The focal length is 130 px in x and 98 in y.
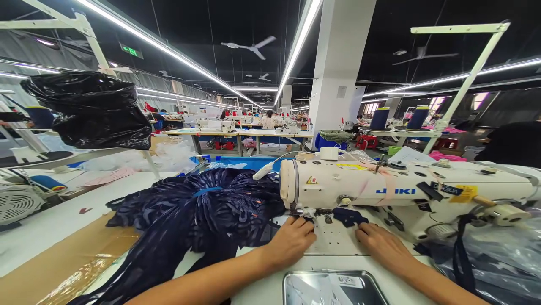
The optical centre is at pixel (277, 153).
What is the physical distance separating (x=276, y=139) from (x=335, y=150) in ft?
7.313

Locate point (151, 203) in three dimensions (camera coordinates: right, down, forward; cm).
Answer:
(-31.6, 16.7, 33.6)

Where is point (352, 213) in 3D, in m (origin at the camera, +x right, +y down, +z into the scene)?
(0.228, 0.244, 0.404)

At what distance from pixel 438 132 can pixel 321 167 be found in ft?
2.109

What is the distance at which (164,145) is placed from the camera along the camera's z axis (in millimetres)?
712

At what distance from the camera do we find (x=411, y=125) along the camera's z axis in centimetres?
55.2

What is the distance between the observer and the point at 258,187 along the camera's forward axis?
420 mm

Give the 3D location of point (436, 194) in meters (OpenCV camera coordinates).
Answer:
(0.287, 0.101, 0.240)

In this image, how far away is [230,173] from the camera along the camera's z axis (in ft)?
1.650

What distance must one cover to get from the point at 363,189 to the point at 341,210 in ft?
0.764

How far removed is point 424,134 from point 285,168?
65.8cm

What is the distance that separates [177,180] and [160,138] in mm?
849

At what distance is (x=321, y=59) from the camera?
230.5 centimetres

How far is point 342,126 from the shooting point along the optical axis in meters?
2.947

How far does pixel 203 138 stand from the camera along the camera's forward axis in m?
2.386

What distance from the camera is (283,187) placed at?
0.821 feet

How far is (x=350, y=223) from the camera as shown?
1.230 feet
